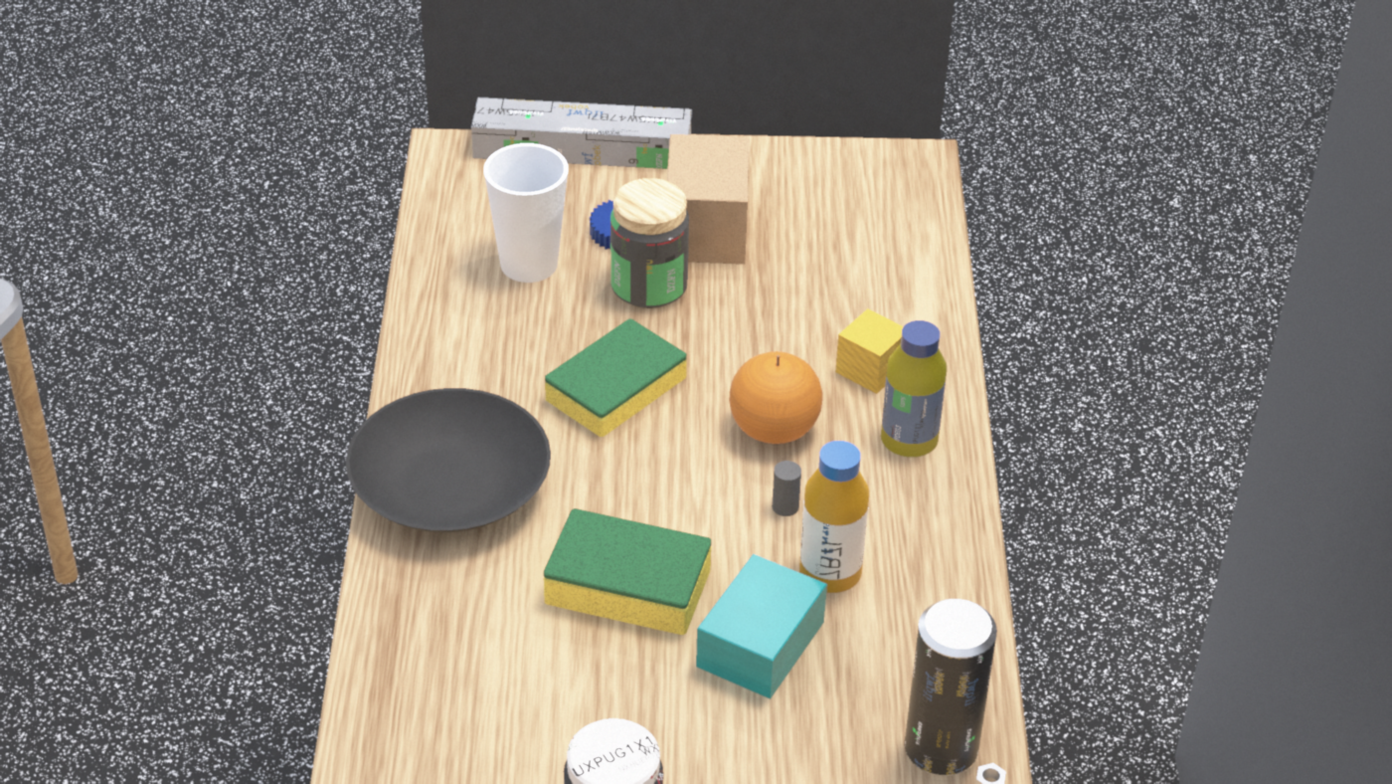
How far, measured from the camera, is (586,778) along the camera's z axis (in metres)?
1.581

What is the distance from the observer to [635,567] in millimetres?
1829

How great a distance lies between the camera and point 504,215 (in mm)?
2069

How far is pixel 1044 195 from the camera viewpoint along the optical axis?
3.698 meters

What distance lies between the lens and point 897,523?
191.7 cm

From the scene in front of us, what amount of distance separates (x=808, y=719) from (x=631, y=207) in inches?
19.52

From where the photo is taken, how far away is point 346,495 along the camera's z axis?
320.2 centimetres

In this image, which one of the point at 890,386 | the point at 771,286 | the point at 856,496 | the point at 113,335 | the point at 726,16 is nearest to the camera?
the point at 856,496

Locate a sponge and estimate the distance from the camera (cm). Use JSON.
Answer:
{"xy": [627, 571], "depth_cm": 182.6}

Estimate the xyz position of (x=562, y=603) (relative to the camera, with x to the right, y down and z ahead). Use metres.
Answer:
(-0.100, 0.158, 1.839)

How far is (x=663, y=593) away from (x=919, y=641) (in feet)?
0.748

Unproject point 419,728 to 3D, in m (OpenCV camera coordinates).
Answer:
(-0.198, 0.241, 1.757)

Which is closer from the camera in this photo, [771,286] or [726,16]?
[771,286]

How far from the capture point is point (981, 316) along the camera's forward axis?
137.39 inches

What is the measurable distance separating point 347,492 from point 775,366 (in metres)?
1.371

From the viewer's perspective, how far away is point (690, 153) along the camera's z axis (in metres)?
2.146

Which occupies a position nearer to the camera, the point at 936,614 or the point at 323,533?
the point at 936,614

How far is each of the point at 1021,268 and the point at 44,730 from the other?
152.5 cm
